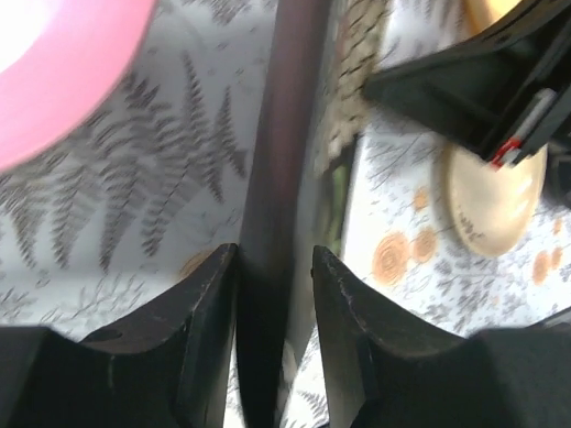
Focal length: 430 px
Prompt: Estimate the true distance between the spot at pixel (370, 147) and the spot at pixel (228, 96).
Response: 11.2 centimetres.

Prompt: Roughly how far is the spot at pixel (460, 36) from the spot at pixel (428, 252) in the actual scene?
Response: 17.2 centimetres.

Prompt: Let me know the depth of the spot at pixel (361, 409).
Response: 7.5 centimetres.

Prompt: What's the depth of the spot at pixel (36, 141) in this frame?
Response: 15.0 centimetres.

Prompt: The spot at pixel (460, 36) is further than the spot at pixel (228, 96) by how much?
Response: 11.3 centimetres.

